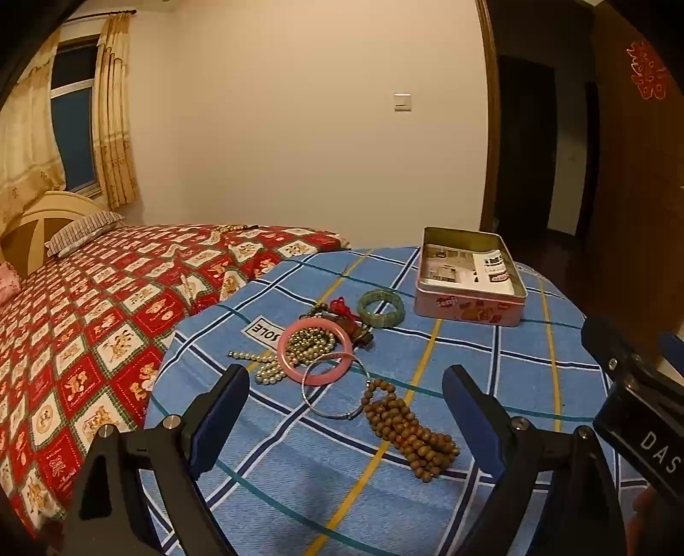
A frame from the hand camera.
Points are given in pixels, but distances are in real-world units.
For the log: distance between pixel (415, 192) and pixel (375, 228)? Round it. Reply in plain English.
A straight line from pixel (415, 192) to pixel (375, 228) would be 31 cm long.
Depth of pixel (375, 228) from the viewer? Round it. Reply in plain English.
The depth at pixel (375, 228) is 145 cm.
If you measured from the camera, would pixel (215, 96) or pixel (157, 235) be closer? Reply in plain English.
Of pixel (215, 96) and pixel (157, 235), the shallower in depth is pixel (157, 235).
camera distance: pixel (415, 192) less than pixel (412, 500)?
No.
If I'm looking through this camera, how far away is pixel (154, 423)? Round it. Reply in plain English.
From the lens, pixel (154, 423) is about 18 cm away.
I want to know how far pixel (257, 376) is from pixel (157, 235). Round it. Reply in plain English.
The real-world distance between pixel (257, 376) and pixel (157, 235) is approximately 88 cm.
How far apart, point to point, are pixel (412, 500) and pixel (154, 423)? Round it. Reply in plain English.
Pixel (154, 423) lies at a distance from pixel (412, 500) of about 23 cm.
